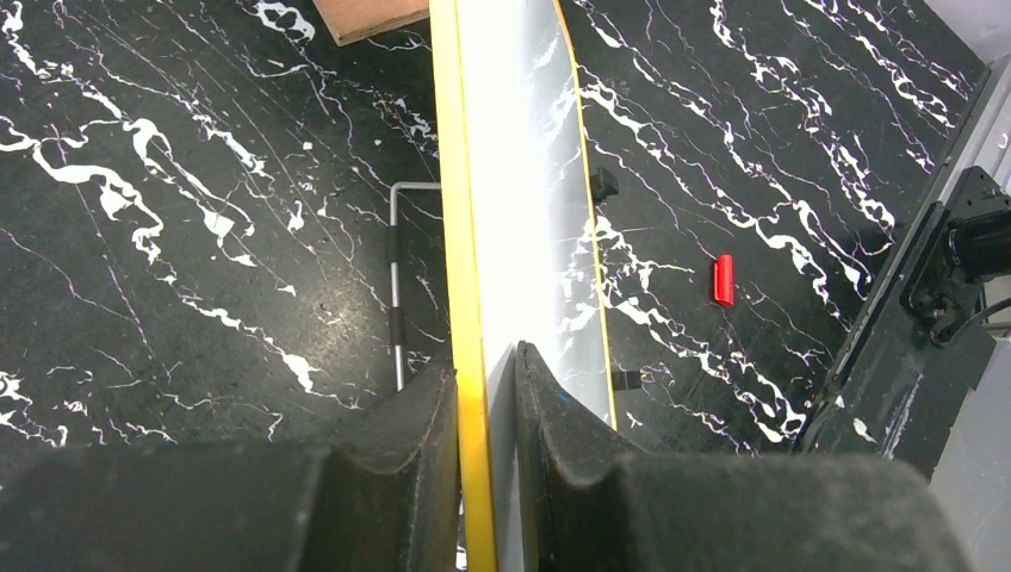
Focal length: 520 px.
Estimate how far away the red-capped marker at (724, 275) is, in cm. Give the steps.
Real size ≈ 4.2 cm
Opposite edges: (724, 254), (724, 304)
Apparent size = 304 - 254 = 50 px
Depth = focal length * real size / apparent size = 520 * 4.2 / 50 = 43.7 cm
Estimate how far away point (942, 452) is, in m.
0.472
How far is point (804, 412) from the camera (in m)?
0.438
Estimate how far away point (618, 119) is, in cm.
43.5
